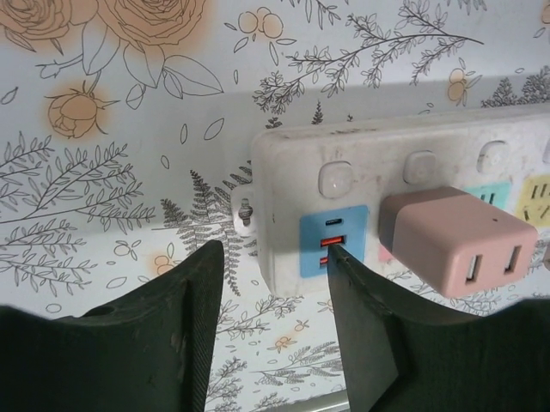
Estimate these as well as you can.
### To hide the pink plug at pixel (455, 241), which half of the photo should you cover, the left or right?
Right.

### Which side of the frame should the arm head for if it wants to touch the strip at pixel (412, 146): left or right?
Right.

